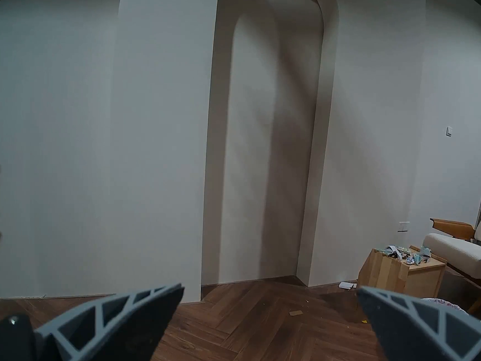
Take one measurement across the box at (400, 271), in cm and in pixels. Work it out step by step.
True size ≈ 51.5 cm
Edge pixels: (363, 265), (442, 278)
Apparent size = sqrt((442 - 363)^2 + (278 - 265)^2) = 80 px
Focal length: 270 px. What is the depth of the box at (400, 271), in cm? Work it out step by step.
Depth = focal length * true size / apparent size = 270 * 51.5 / 80 = 173.8 cm
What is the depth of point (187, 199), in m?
1.51
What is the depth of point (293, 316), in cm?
160.5
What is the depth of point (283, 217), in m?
2.01
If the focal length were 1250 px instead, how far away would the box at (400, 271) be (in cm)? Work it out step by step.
Depth = focal length * true size / apparent size = 1250 * 51.5 / 80 = 804.7 cm
